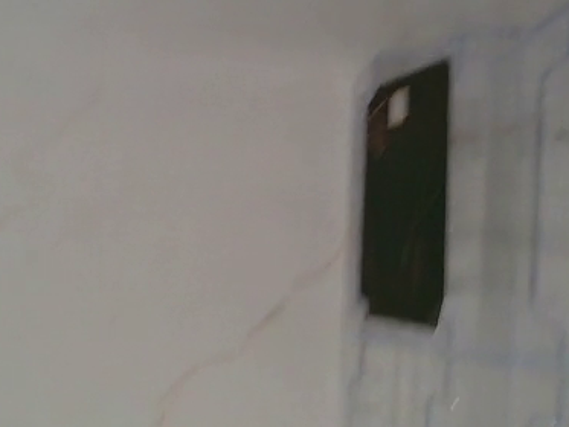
distance from camera to the spot at (299, 331) (inches) ... 9
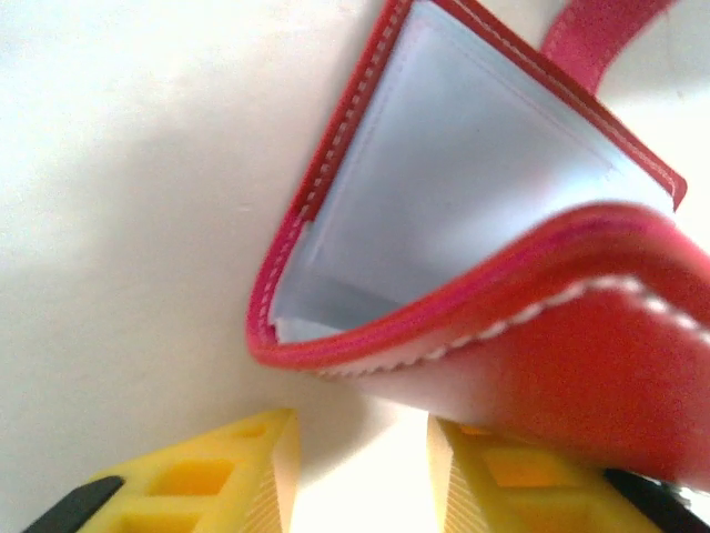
distance from camera to the spot at (84, 432) (inches) ... 3
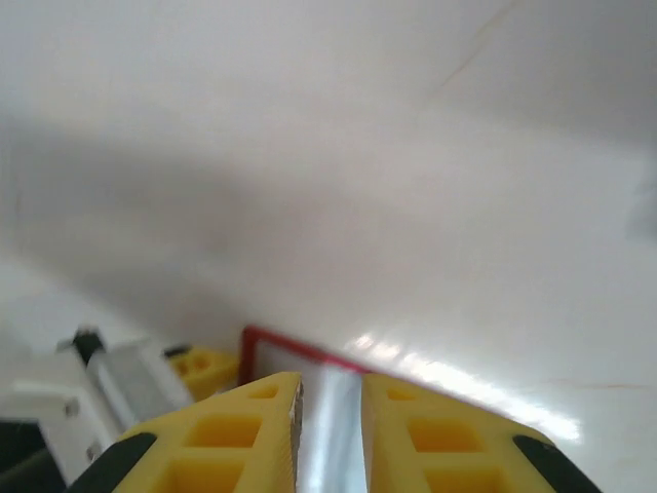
distance from camera to the spot at (380, 192) (inches) ... 8
